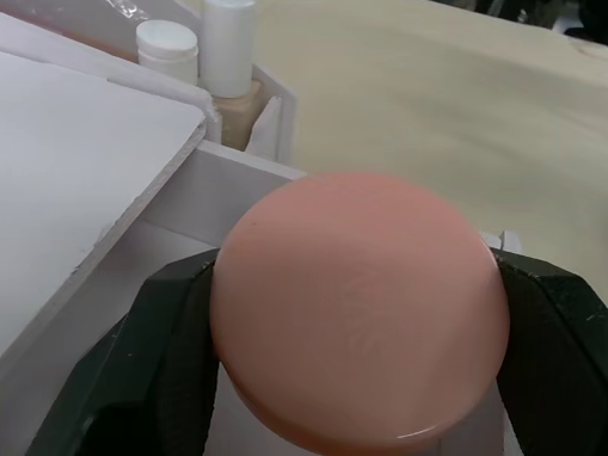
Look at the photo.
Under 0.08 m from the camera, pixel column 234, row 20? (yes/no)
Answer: No.
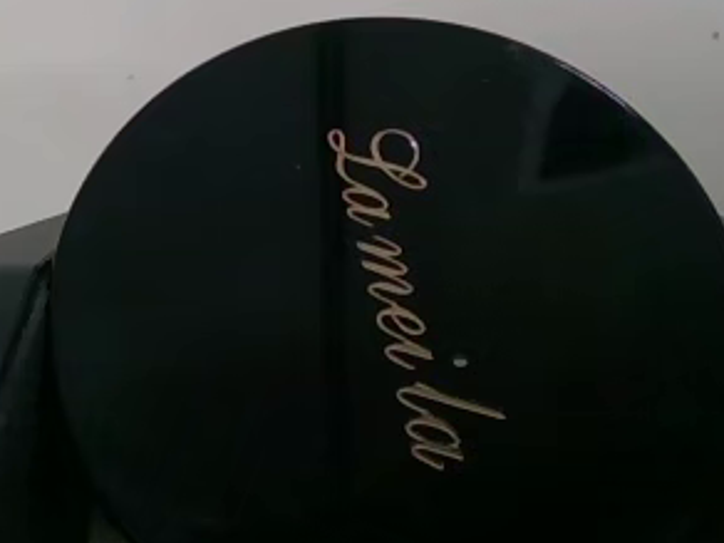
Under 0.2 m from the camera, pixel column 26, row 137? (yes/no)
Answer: Yes.
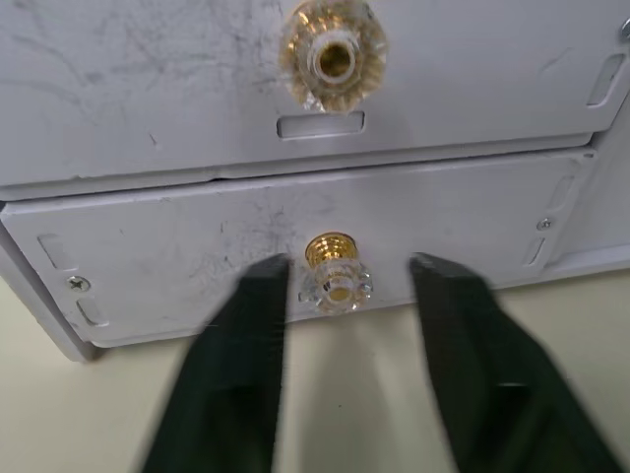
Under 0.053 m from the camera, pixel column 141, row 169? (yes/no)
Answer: No.
